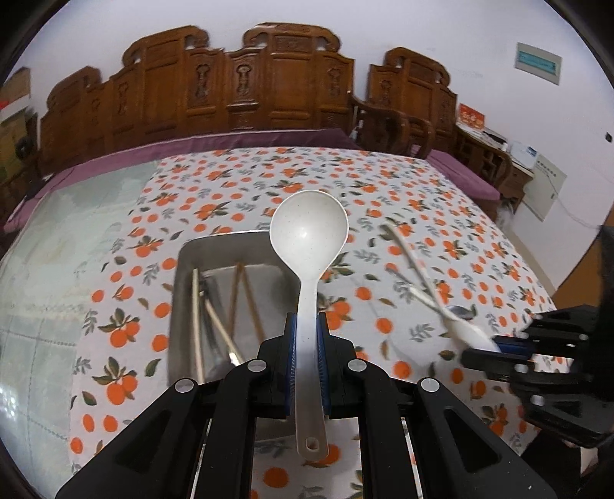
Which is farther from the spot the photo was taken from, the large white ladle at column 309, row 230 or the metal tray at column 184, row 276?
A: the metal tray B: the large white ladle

A

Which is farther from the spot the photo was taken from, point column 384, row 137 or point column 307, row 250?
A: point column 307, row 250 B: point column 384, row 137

B

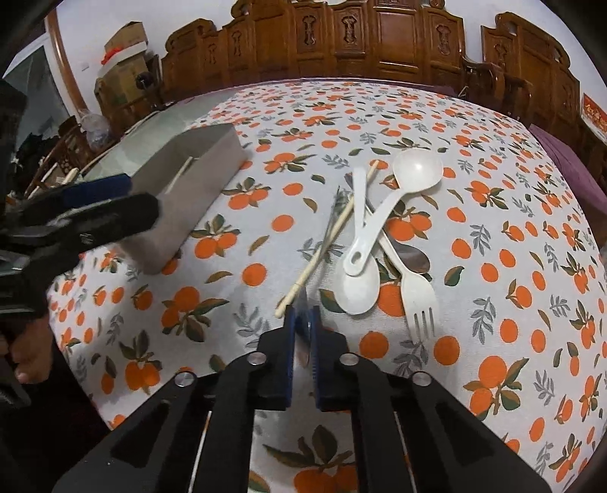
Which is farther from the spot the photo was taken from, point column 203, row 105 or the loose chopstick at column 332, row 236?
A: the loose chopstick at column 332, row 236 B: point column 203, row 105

B

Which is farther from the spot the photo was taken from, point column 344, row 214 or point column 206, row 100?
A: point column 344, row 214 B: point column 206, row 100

B

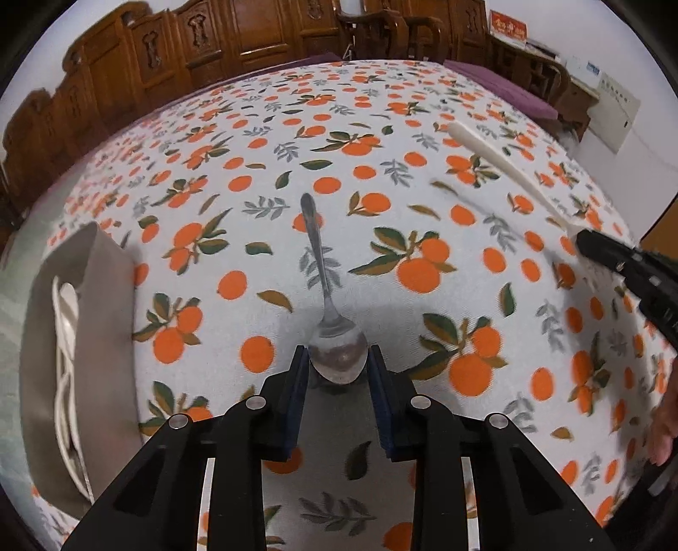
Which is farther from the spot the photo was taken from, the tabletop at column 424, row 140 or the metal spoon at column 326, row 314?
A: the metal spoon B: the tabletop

B

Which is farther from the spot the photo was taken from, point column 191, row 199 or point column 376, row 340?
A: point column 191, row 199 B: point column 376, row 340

A

